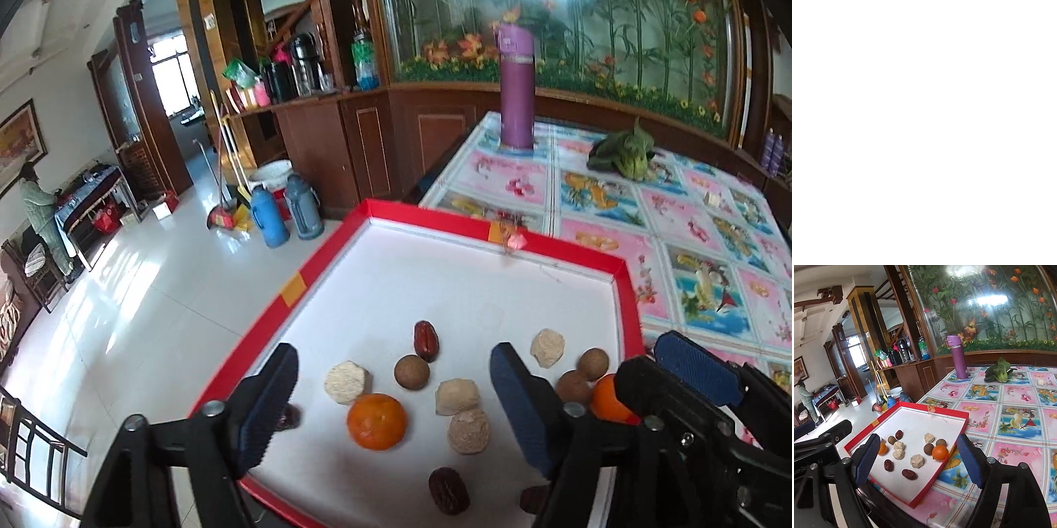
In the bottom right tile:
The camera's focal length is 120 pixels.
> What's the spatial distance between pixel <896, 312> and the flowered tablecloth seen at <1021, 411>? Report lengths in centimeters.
I get 550.2 cm.
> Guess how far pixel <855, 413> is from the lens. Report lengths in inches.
Close to 99.2 in.
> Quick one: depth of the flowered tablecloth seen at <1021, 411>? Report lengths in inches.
Roughly 11.1 in.
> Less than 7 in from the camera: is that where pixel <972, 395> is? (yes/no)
no
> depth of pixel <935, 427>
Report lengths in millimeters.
332 mm.
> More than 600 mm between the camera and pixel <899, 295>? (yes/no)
yes
